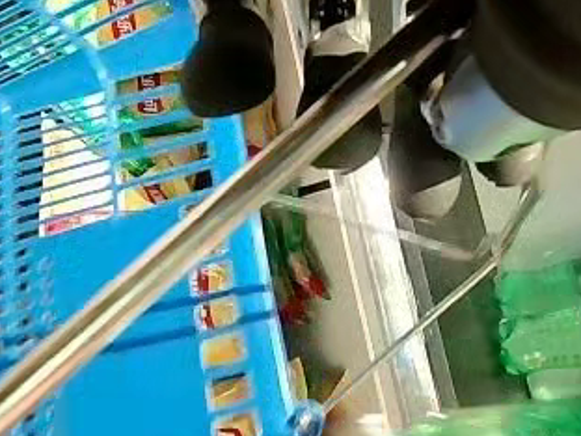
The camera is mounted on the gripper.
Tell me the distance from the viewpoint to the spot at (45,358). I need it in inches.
3.1
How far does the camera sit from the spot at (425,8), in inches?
3.3
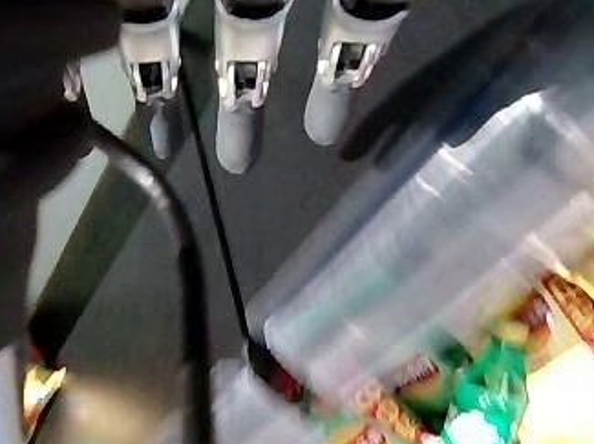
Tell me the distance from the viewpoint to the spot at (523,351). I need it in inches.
20.5
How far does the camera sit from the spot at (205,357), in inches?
4.2
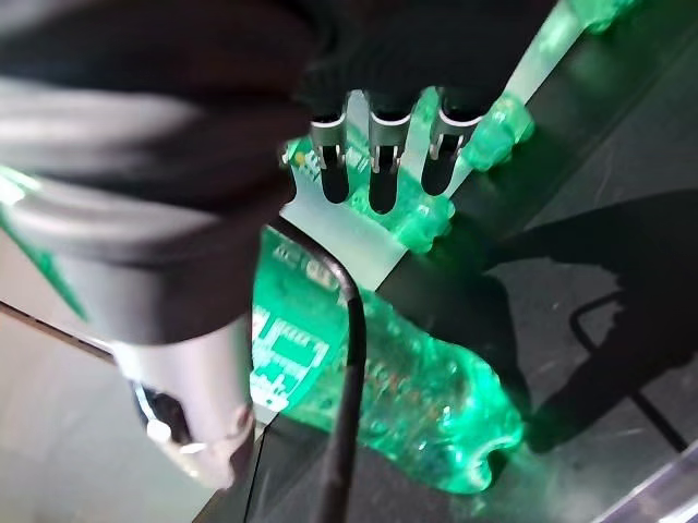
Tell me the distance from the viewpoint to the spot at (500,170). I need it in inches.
11.9
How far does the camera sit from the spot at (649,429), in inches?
4.4
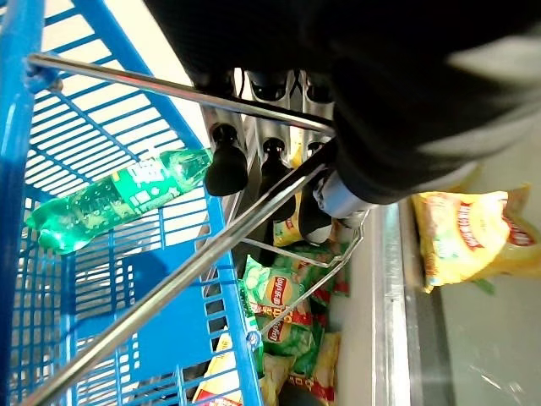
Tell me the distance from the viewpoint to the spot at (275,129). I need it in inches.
5.4
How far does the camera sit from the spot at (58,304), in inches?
12.1
